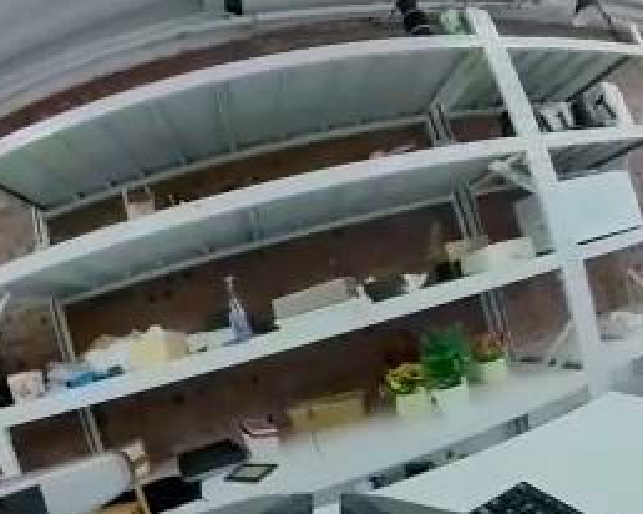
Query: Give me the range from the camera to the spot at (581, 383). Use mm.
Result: 1129 mm.
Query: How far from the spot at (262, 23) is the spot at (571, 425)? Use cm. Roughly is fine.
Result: 210 cm.
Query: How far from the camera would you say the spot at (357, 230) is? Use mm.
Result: 1798 mm.
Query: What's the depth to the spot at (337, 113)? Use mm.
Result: 1665 mm.
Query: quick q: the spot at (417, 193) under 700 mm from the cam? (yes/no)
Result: No.
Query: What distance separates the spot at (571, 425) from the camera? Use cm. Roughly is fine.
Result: 53 cm.
